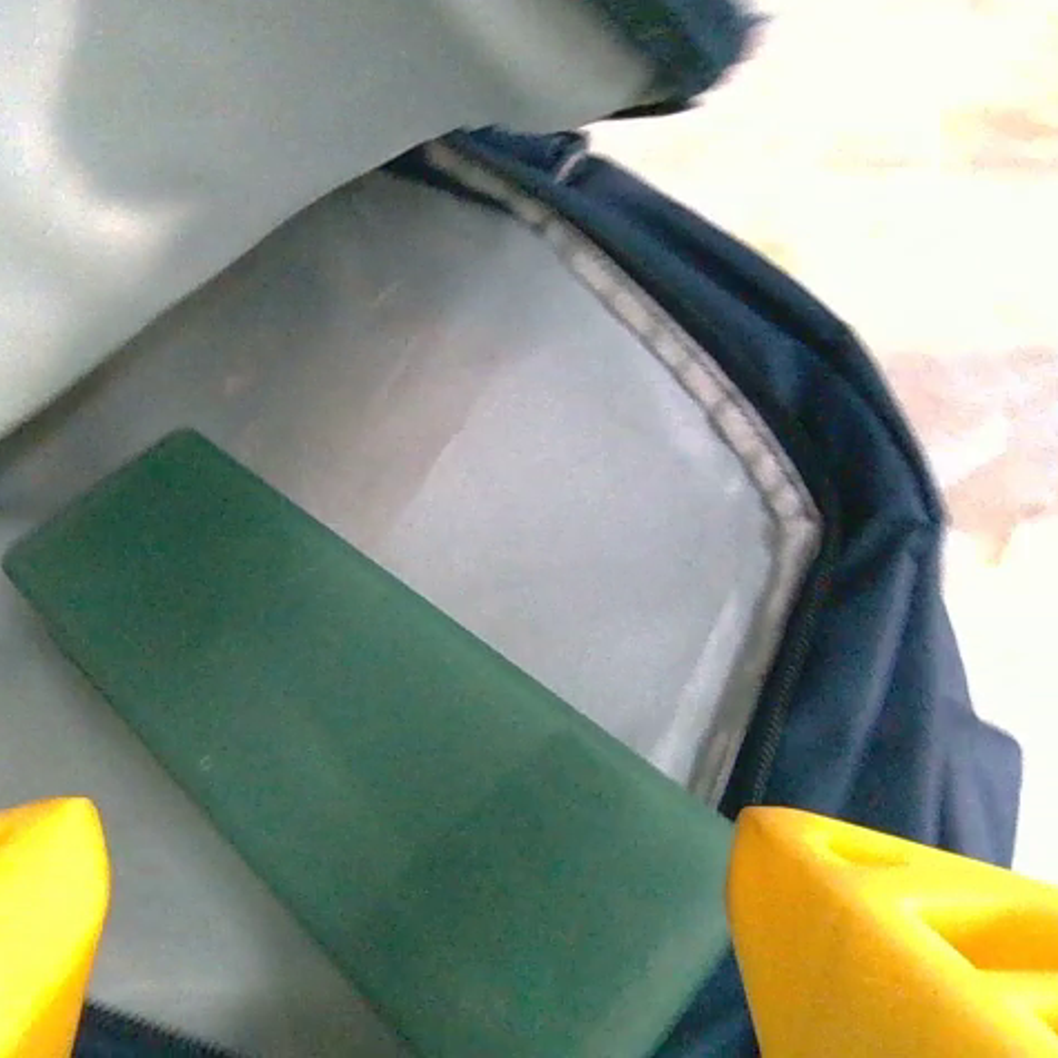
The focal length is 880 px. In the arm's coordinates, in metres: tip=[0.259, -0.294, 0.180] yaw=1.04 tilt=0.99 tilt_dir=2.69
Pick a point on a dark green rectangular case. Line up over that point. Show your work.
Dark green rectangular case: pixel (504, 878)
Going straight down, the gripper lands at: (459, 929)
Gap right in the image ≈ 0.009 m
Gap up in the image ≈ 0.009 m
Image right, in the arm's axes = (cos(yaw), sin(yaw)) = (cos(1.04), sin(1.04)) = (0.506, 0.862)
Image up, in the arm's axes = (-sin(yaw), cos(yaw)) = (-0.862, 0.506)
Move = gap right * image right + gap up * image up = 0.009 * (0.506, 0.862) + 0.009 * (-0.862, 0.506) = (-0.003, 0.012) m
New position = tip + move = (0.259, -0.294) + (-0.003, 0.012) = (0.256, -0.282) m
Distance to move = sqrt((-0.003)^2 + 0.012^2) = 0.012 m
Lined up before moving (within 0.02 m)? 0.012 < 0.02, so yes
